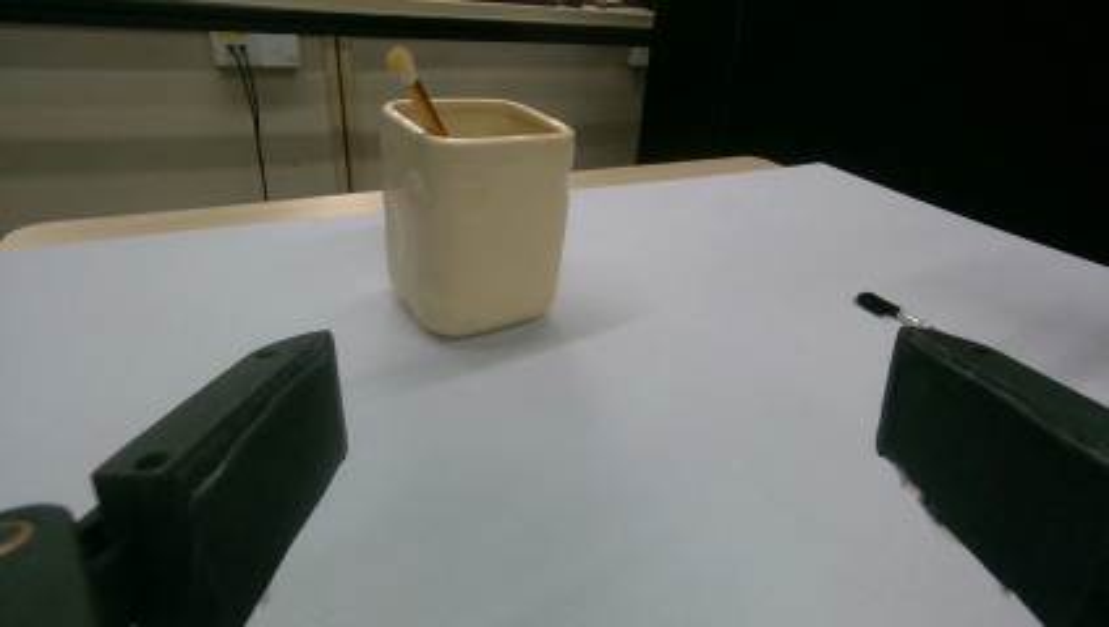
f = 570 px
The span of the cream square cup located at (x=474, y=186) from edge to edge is 9.8 cm.
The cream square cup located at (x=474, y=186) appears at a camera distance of 26.2 cm.
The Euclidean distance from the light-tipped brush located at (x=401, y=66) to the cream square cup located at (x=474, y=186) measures 5.8 cm.
